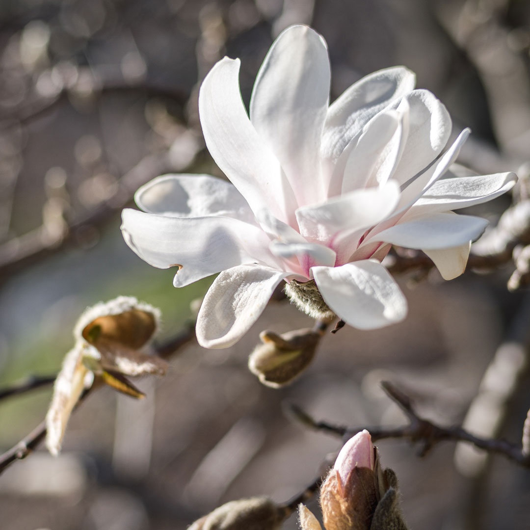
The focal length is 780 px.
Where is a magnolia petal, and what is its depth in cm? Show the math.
Pixel: (295, 106)
Edges: (291, 27), (298, 203)
Apparent size = sqrt((298 - 291)^2 + (203 - 27)^2) = 176 px
True size ≈ 4.0 cm
Distance = focal length * true size / apparent size = 780 * 4.0 / 176 = 17.7 cm
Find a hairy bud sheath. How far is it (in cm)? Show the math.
Pixel: (103, 358)
Edges: (46, 445), (146, 304)
Apparent size = sqrt((146 - 46)^2 + (445 - 304)^2) = 173 px
True size ≈ 4.4 cm
Distance = focal length * true size / apparent size = 780 * 4.4 / 173 = 19.8 cm
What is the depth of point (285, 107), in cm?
17.5
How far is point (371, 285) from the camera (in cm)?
15.0
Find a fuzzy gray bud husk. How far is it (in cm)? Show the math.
Pixel: (283, 356)
Edges: (252, 373), (320, 334)
Apparent size = sqrt((320 - 252)^2 + (373 - 334)^2) = 78 px
True size ≈ 1.9 cm
Distance = focal length * true size / apparent size = 780 * 1.9 / 78 = 19.0 cm
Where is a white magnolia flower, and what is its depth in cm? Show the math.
Pixel: (310, 192)
Edges: (127, 243), (511, 173)
Apparent size = sqrt((511 - 127)^2 + (243 - 173)^2) = 390 px
True size ≈ 8.4 cm
Distance = focal length * true size / apparent size = 780 * 8.4 / 390 = 16.8 cm
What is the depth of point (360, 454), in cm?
16.4
